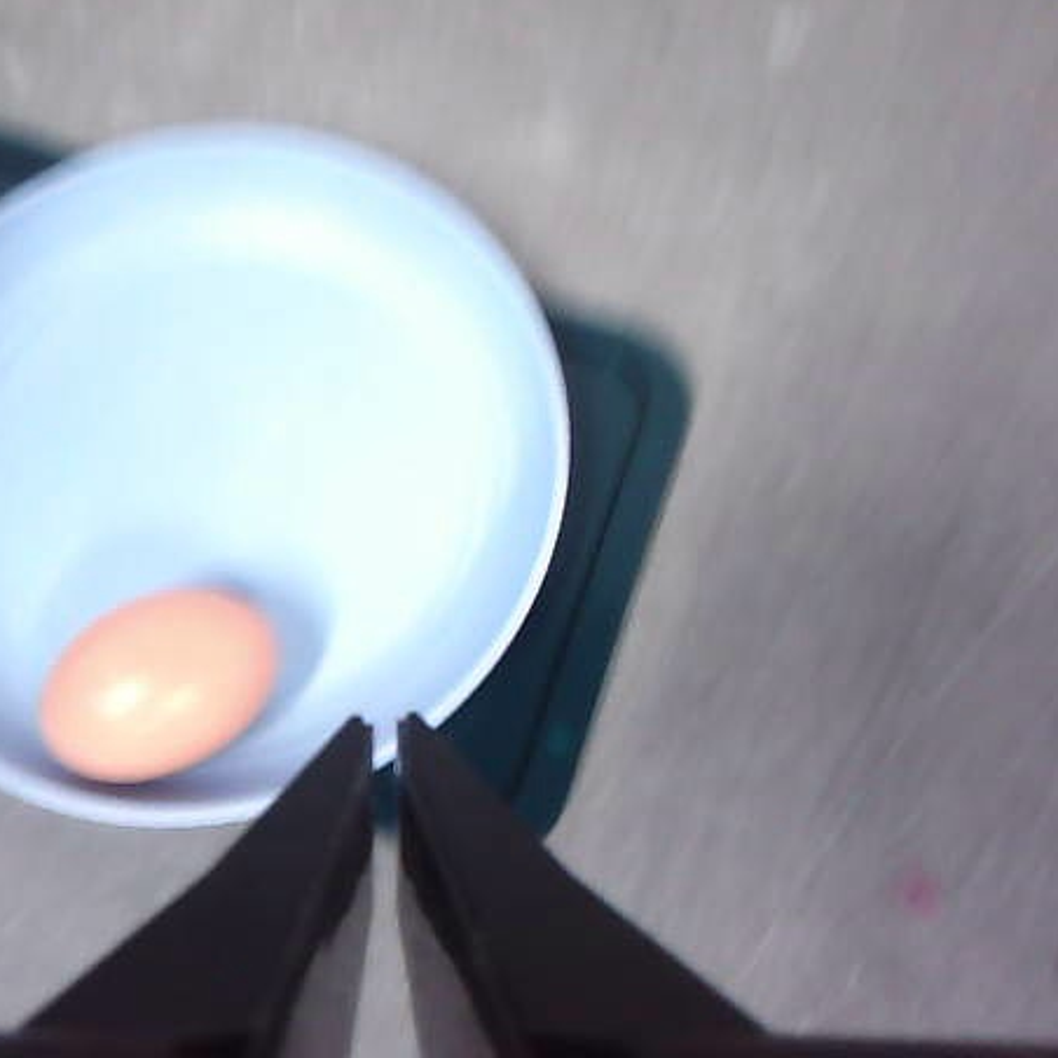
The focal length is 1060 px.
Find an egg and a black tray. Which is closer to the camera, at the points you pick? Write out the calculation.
Egg: at (155, 689), depth ≈ 24.7 cm
Black tray: at (525, 724), depth ≈ 28.3 cm
Compare the depths: 24.7 < 28.3
Closer to the camera: egg
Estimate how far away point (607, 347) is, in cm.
32.0
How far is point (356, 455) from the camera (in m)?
0.308
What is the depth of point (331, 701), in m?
0.282
